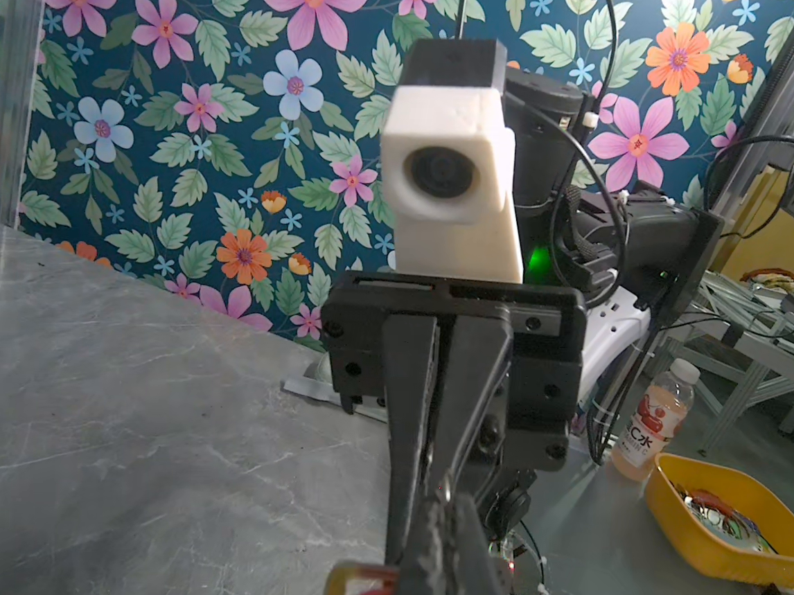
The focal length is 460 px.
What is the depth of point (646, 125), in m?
0.679
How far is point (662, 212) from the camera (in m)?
0.407
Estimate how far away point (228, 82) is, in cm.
68.1
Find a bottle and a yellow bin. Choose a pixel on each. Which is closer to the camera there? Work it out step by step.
Bottle: at (668, 400), depth ≈ 72.1 cm
Yellow bin: at (719, 559), depth ≈ 61.3 cm
Comparison: 61.3 < 72.1
Closer: yellow bin
